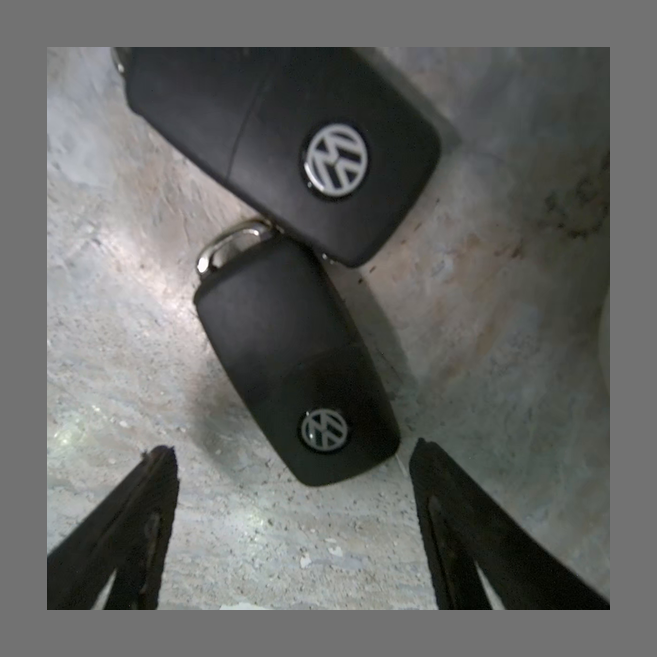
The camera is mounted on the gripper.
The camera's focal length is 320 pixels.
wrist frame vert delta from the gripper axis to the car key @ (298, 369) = 0.04m up
